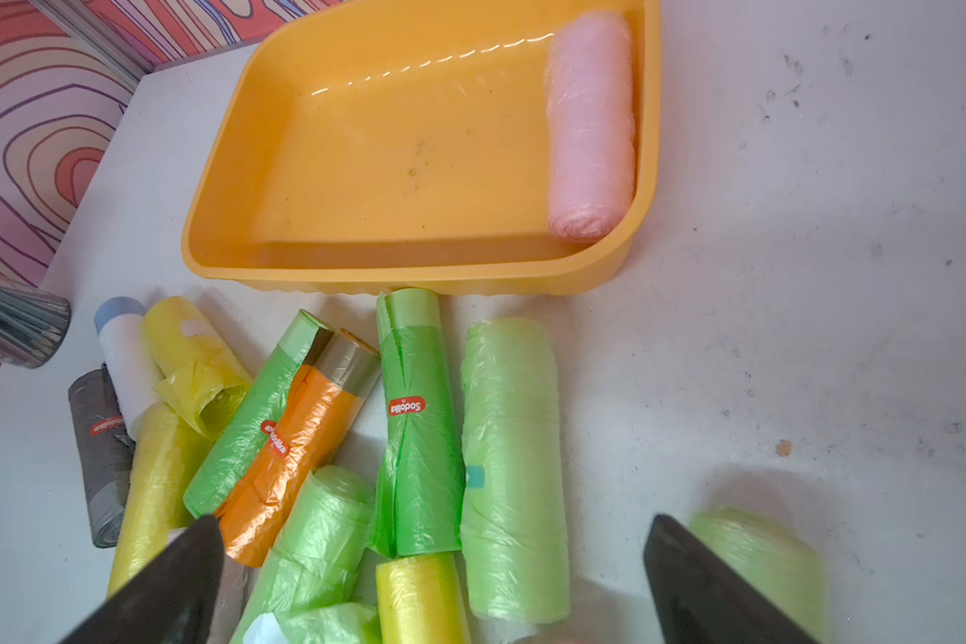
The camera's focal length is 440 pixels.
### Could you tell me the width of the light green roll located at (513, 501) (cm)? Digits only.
4.9

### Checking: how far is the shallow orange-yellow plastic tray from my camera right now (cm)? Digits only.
40.0

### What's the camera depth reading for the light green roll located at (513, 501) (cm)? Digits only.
21.8

